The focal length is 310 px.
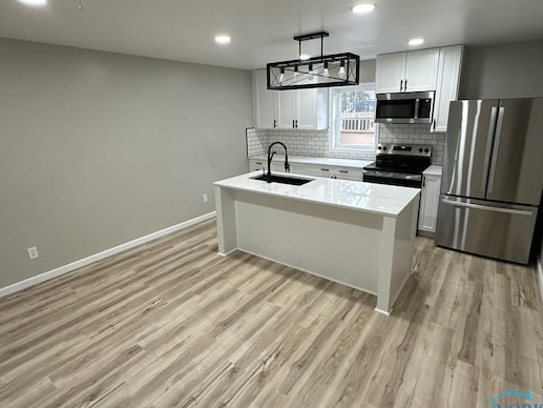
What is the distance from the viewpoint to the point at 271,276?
3233mm

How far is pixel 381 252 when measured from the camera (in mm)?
2541

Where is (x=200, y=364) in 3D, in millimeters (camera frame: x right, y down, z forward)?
(-489, 1084, 2154)

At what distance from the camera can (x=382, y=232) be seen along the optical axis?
8.21 feet

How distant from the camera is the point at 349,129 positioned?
16.3 feet

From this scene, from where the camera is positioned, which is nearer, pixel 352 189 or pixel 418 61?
pixel 352 189

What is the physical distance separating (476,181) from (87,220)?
4.34m

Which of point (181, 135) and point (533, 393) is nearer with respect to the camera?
point (533, 393)

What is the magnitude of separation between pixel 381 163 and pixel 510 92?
1647 mm

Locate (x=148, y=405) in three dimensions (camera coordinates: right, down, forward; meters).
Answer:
(-0.73, 1.18, 1.87)

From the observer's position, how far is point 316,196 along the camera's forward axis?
282cm

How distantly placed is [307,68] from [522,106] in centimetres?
214

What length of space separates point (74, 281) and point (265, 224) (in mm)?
2077

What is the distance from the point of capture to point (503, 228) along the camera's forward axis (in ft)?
11.0

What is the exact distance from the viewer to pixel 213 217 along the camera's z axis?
5025mm

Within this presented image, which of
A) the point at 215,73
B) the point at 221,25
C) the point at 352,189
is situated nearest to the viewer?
the point at 221,25

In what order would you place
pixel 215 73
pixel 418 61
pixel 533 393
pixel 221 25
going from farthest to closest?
1. pixel 215 73
2. pixel 418 61
3. pixel 221 25
4. pixel 533 393

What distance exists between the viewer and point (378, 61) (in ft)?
13.1

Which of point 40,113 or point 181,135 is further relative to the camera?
point 181,135

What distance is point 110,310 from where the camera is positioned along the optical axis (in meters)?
2.74

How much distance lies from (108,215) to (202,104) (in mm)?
2034

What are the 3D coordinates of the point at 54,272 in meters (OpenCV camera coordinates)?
(-2.31, 0.72, 3.27)

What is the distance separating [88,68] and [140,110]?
2.31ft
